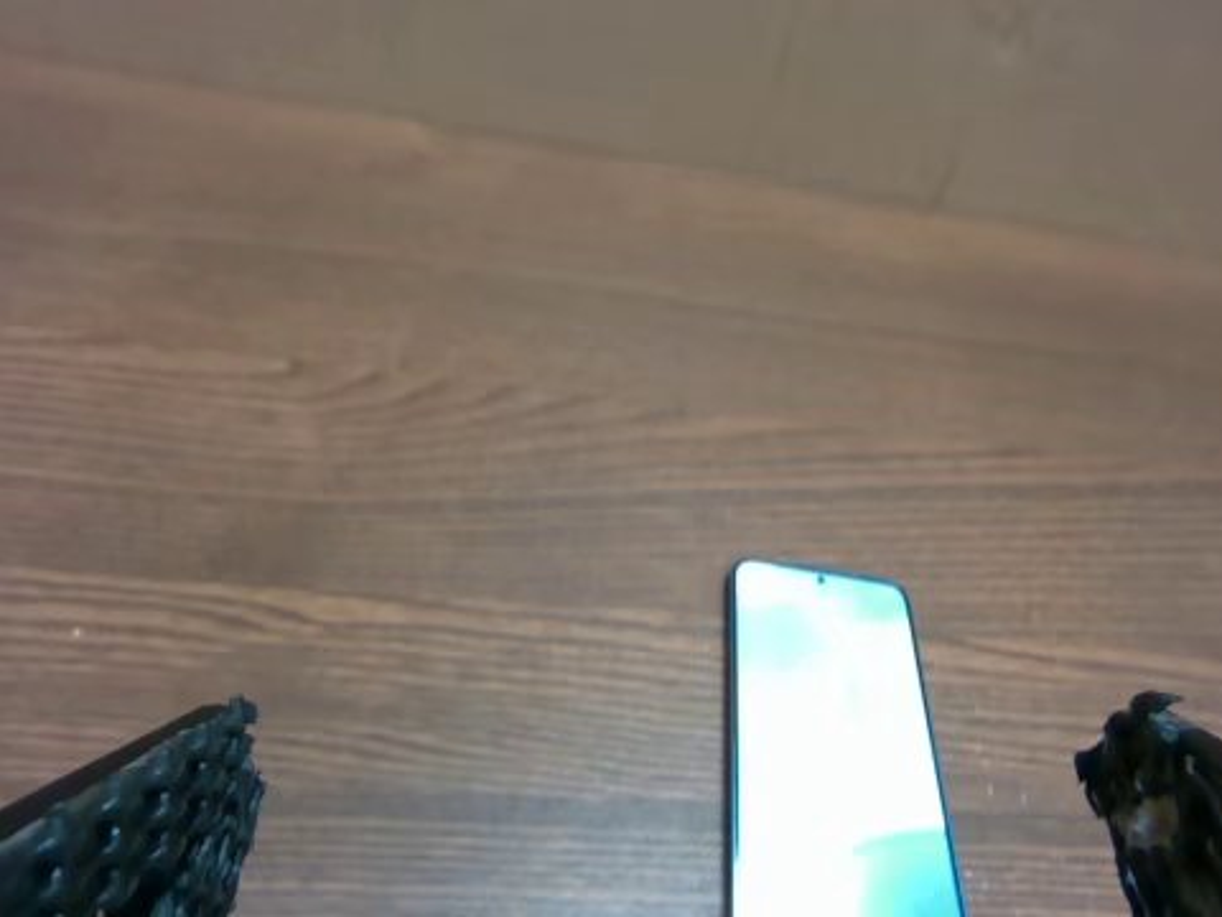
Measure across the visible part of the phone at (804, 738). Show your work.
Physical span ≈ 7.4 cm
Endpoints: (731, 738), (930, 738)
Span in the image = 930 − 731 = 199 px
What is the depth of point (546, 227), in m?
0.49
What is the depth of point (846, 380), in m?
0.45
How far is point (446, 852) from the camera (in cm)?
24.9
